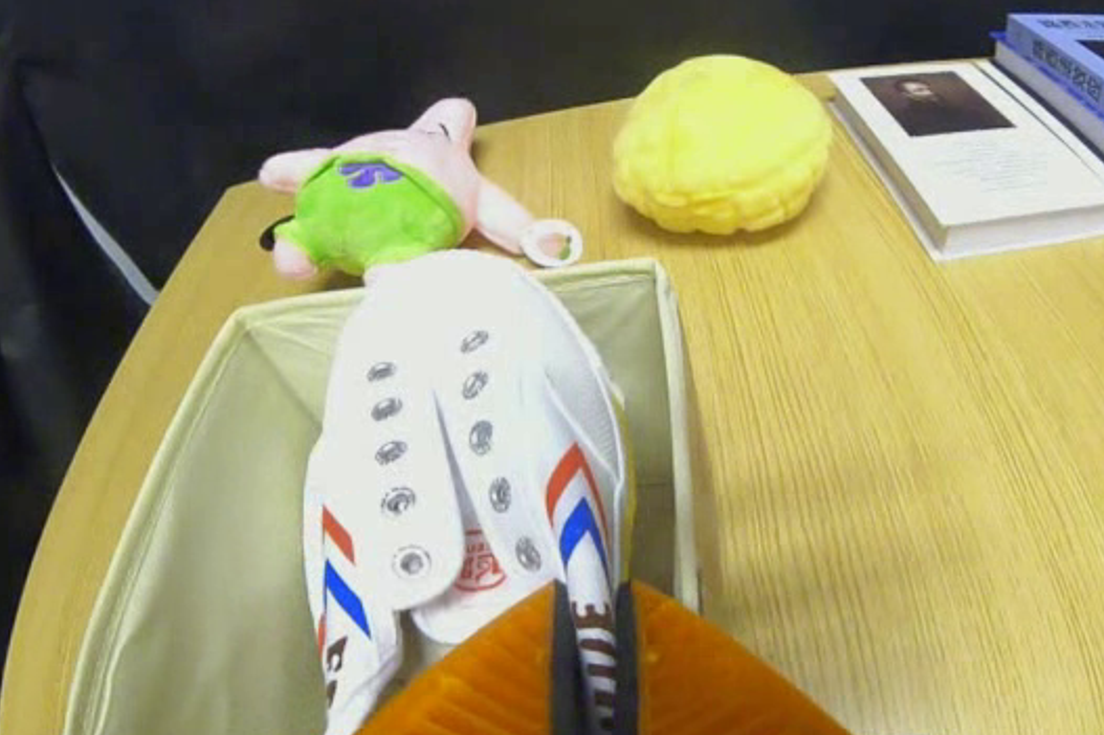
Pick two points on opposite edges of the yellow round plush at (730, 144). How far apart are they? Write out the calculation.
Real size ≈ 15.4 cm
Opposite edges: (614, 144), (828, 144)
Apparent size = 828 − 614 = 214 px
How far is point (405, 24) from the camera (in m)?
0.71
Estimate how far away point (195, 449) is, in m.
0.23
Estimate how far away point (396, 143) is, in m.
0.51
